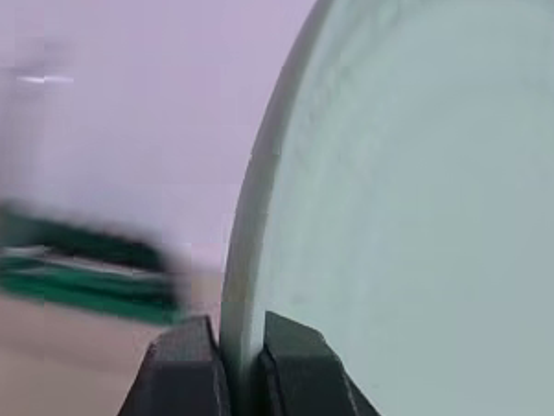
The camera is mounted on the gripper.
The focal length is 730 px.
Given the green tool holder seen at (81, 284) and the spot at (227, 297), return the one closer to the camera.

The spot at (227, 297)

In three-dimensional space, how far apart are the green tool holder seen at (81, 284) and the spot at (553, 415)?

40.0 cm

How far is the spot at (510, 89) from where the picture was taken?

15.7 cm

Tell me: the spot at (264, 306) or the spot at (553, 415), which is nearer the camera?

The spot at (264, 306)

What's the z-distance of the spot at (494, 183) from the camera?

15.2 cm

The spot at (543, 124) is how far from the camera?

16.4 cm

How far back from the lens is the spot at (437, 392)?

13.6 cm

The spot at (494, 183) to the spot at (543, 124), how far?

2.2 cm

